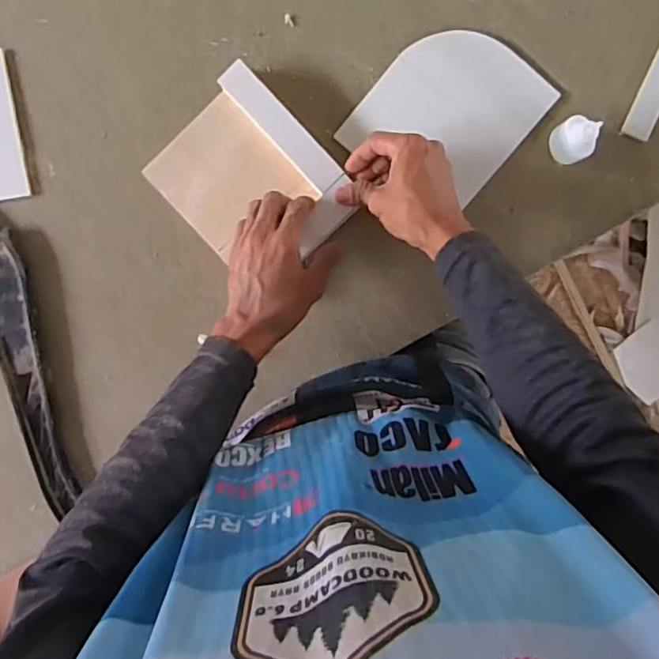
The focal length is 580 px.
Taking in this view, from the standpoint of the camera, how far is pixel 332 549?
13.14 inches

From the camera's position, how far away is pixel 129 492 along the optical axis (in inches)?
16.69

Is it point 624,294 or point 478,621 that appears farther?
point 624,294

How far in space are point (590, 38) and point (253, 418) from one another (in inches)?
19.87

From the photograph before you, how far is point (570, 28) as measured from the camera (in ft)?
1.896

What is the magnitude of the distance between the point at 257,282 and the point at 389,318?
0.173 metres

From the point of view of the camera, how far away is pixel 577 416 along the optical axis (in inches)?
16.54

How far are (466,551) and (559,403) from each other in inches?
6.08

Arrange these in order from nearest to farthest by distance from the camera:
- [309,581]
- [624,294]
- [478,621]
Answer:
1. [478,621]
2. [309,581]
3. [624,294]

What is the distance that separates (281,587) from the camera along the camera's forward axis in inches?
12.93

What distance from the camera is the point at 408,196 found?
1.628ft

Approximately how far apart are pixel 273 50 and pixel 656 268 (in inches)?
32.54

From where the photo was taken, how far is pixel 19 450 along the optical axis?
62.5 cm

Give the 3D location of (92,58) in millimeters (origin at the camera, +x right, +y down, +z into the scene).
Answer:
(-241, -276, 589)

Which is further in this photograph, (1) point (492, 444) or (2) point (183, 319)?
(2) point (183, 319)

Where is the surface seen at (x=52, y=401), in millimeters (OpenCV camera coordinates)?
(-298, 78, 622)

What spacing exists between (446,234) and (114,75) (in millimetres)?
378

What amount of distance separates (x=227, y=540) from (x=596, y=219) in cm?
47.3

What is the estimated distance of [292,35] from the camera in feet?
1.920

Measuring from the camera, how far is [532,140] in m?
0.587

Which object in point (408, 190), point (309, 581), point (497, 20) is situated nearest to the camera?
point (309, 581)

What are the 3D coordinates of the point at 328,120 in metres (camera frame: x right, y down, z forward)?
(-0.001, -0.211, 0.585)

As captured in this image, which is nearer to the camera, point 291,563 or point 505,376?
point 291,563
